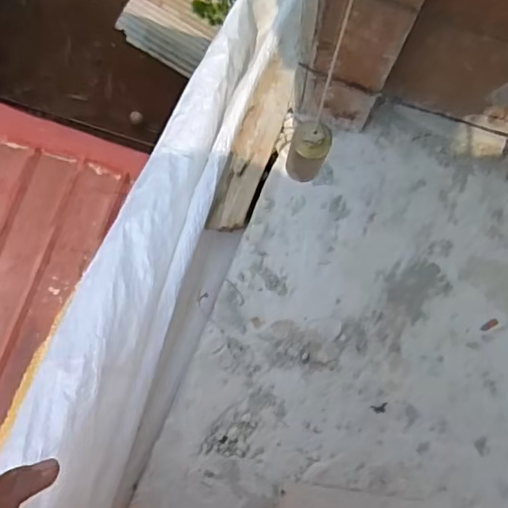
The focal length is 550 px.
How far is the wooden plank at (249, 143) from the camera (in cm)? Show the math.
Edge pixels: (282, 60), (216, 230)
Physical span ≈ 16.9 cm
Span in the image = √((282 - 216)² + (230 - 60)²) = 182 px
Depth = focal length × physical span / span in the image = 550 × 16.9 / 182 = 51.1 cm
